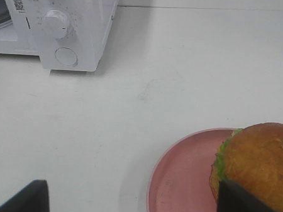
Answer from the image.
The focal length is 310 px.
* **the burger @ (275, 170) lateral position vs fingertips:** right 13.8 cm
